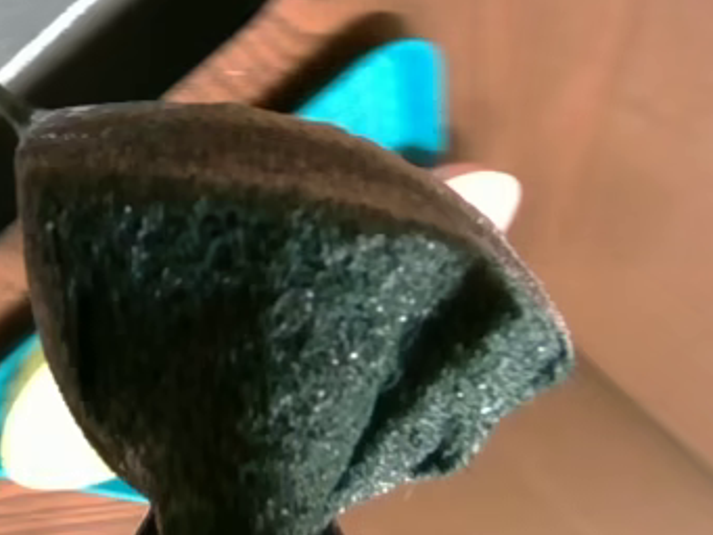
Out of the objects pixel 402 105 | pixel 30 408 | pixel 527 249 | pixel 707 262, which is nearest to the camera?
pixel 30 408

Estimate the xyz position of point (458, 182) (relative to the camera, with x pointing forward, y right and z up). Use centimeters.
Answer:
(41.7, 5.8, 5.0)

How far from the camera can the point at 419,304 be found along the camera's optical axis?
0.071 m

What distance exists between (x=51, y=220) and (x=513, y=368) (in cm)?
5.1

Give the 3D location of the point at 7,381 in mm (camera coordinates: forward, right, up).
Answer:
(274, -151, -50)

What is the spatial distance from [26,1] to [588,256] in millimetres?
835

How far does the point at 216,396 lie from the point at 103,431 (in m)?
0.013

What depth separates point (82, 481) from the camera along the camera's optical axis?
0.379 m

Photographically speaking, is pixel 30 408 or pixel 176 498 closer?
pixel 176 498

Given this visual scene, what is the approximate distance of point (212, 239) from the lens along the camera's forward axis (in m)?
0.062

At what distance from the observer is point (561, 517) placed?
104.3cm

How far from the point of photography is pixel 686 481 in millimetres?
1060

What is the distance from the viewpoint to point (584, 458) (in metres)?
1.083

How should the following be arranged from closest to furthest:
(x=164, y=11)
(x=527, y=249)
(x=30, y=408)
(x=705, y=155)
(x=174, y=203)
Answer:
(x=174, y=203) < (x=164, y=11) < (x=30, y=408) < (x=705, y=155) < (x=527, y=249)

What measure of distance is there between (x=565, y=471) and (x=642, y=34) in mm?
709

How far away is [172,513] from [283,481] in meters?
0.011

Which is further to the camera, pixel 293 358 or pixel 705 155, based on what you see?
pixel 705 155

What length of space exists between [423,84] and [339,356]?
301 millimetres

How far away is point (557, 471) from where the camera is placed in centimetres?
107.7

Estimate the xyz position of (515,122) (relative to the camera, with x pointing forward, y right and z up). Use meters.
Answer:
(0.511, 0.111, 0.105)

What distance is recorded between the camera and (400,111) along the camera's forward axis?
36.4cm

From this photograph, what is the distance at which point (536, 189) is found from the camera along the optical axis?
0.665m

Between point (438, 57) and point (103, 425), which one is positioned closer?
point (103, 425)
